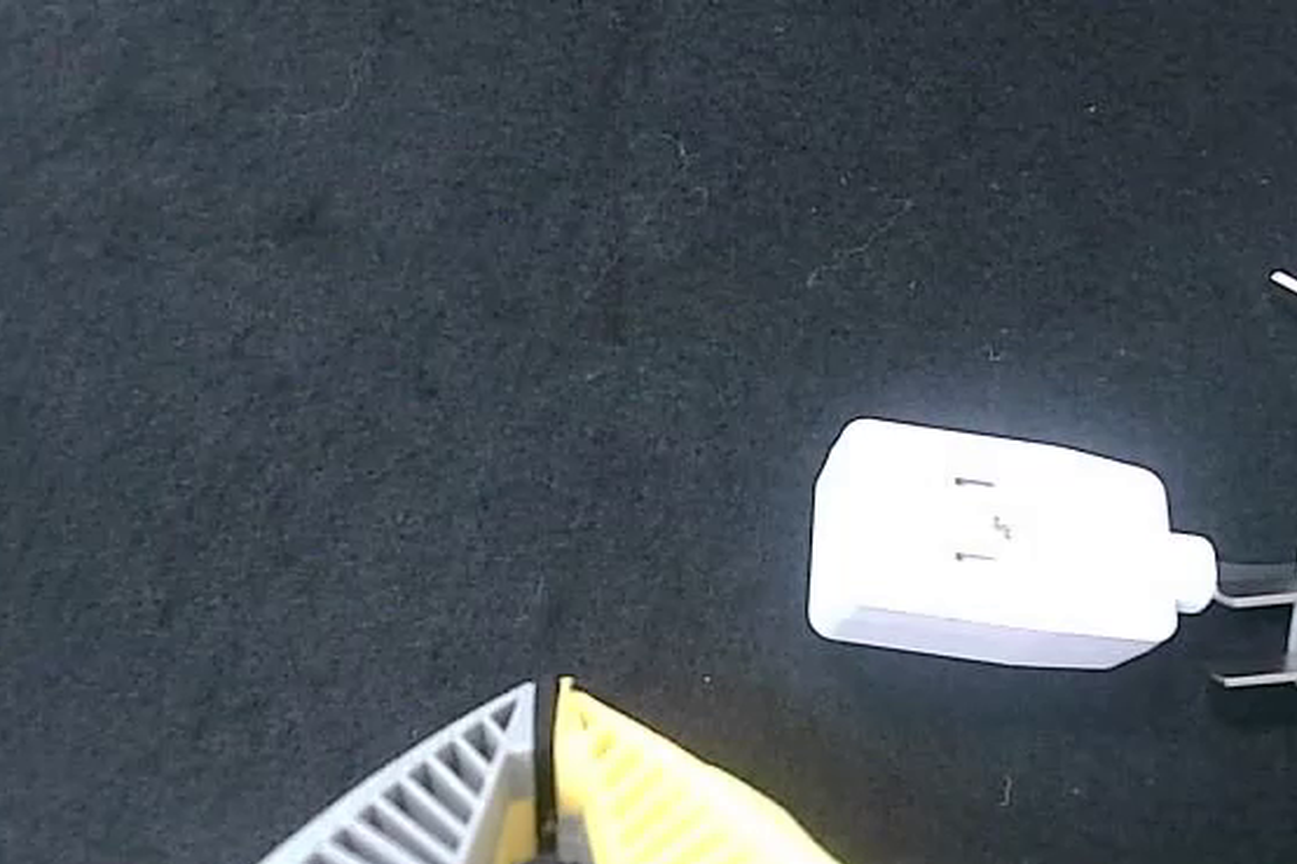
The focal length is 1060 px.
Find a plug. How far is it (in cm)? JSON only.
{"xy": [961, 544], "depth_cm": 15.0}
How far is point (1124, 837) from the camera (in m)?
0.15
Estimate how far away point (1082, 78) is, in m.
0.20
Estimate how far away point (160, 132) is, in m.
0.22
